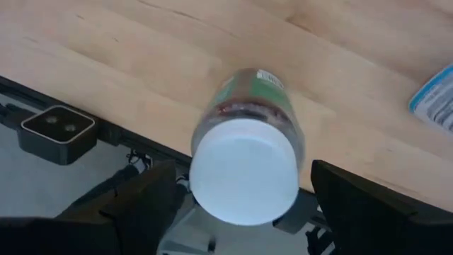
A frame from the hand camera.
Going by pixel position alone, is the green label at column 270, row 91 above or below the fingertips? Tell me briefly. In the image, the green label at column 270, row 91 is above the fingertips.
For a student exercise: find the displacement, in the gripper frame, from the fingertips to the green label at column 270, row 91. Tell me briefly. Should be 16mm right, 30mm up and 36mm forward.
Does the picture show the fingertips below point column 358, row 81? Yes.
